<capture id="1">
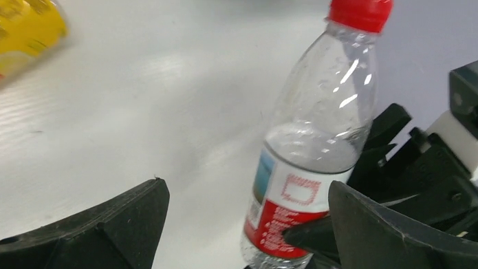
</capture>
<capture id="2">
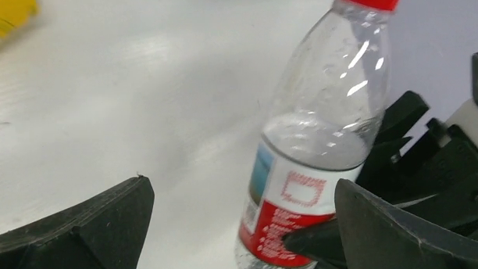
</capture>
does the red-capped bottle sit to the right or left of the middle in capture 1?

right

